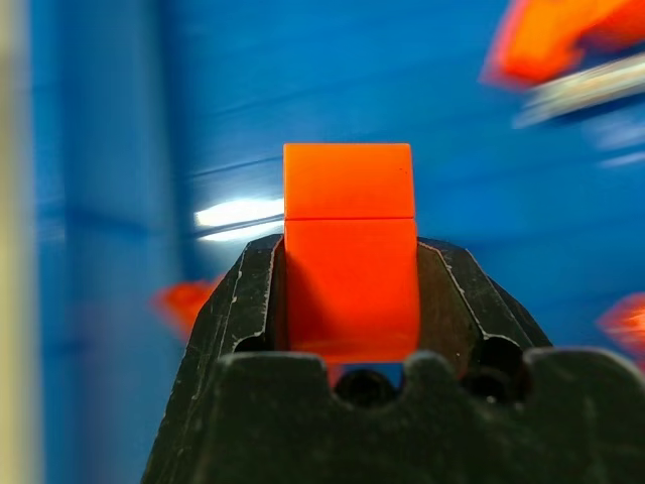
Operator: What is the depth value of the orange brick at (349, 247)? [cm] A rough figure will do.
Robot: ~9 cm
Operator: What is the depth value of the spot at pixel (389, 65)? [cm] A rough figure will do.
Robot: ~16 cm
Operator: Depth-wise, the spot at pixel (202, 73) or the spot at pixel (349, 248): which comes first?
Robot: the spot at pixel (349, 248)
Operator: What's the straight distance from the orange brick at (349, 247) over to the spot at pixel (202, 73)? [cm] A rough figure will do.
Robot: ~12 cm
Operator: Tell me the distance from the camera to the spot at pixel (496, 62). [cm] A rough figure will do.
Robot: ~16 cm
